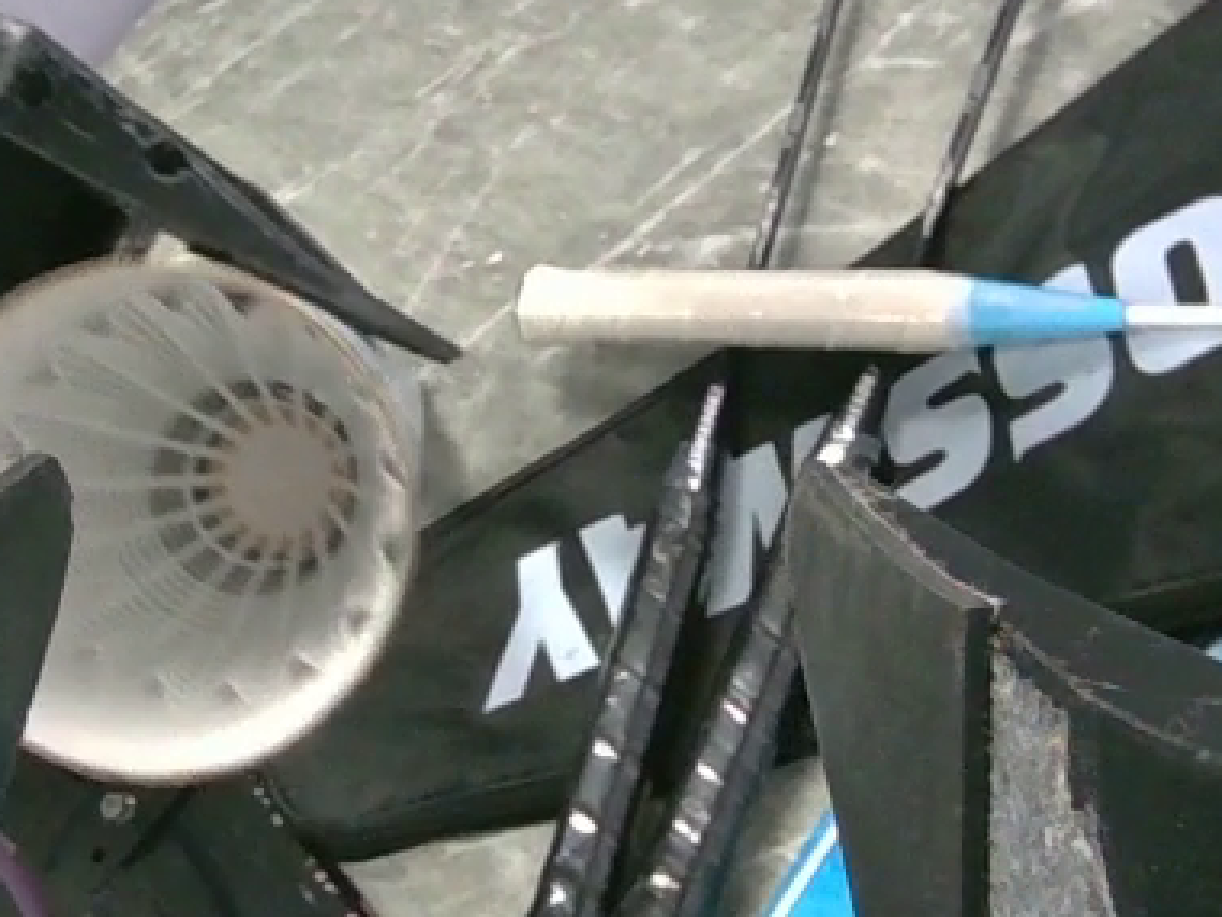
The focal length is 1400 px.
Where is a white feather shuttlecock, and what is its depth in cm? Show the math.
Pixel: (233, 487)
Edge pixels: (49, 275), (312, 729)
Size in pixels = sqrt((312 - 49)^2 + (729 - 275)^2) = 525 px
True size: about 6.5 cm
Distance from the camera = focal length * true size / size in pixels = 1400 * 6.5 / 525 = 17.3 cm
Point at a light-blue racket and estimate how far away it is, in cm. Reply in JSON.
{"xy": [1021, 316], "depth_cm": 42.7}
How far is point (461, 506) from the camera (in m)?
0.534
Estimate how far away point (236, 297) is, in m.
0.179
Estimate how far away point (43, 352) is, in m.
0.178
